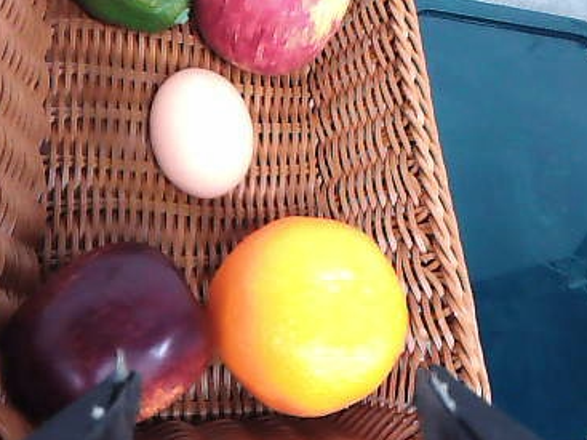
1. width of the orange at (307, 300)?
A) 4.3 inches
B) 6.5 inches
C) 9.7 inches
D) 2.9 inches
D
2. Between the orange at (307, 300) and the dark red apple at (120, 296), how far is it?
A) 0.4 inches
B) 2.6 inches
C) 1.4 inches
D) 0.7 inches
B
